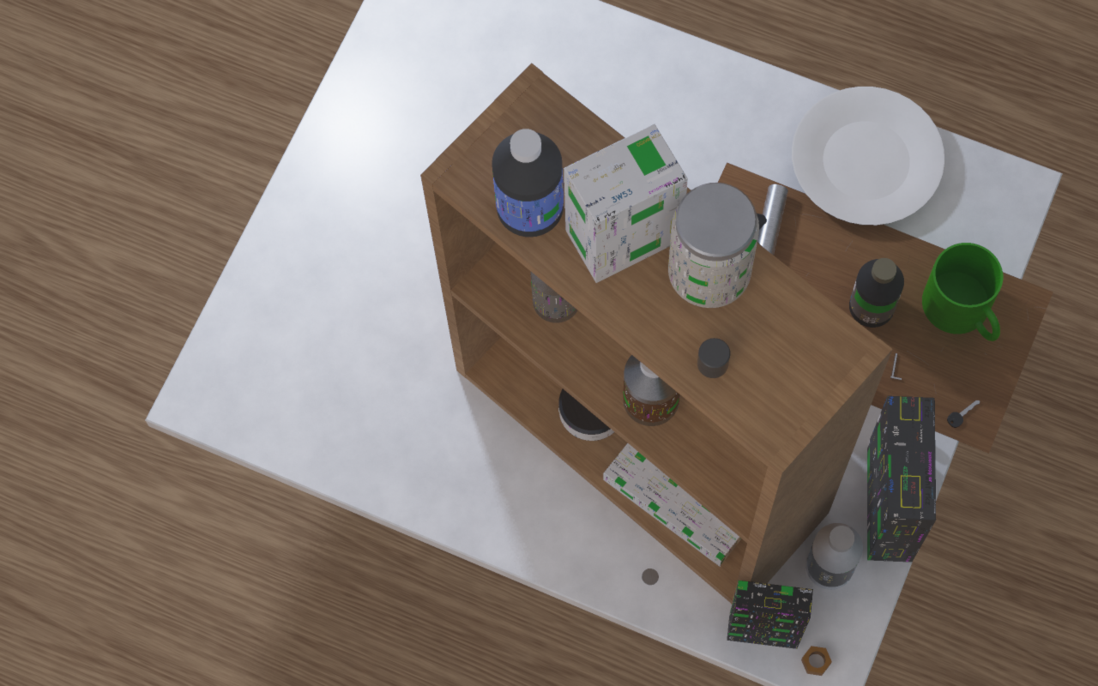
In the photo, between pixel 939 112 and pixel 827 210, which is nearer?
pixel 827 210

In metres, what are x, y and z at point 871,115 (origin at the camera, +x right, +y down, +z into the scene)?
(0.440, -0.311, 2.914)

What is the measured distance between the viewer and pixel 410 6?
9.822 ft

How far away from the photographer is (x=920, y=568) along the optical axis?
11.194ft

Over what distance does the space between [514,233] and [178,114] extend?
1.656 metres

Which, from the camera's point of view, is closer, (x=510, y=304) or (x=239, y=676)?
(x=510, y=304)

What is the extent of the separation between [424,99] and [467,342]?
421 millimetres

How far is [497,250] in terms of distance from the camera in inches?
99.22

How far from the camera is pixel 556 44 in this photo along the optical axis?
296.9 centimetres

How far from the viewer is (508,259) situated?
2516 mm

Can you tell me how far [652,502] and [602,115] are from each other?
57.0 cm

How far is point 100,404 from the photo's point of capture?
3.535 metres

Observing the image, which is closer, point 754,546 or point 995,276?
point 754,546

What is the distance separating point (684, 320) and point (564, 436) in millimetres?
621

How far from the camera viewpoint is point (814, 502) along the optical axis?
2.512 metres

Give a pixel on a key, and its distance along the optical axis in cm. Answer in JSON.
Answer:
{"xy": [958, 416], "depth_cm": 276.8}

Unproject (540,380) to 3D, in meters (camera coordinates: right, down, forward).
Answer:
(-0.011, 0.049, 2.783)

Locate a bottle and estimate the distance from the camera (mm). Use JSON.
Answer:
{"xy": [528, 183], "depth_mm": 2091}

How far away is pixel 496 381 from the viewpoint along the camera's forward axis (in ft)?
9.133
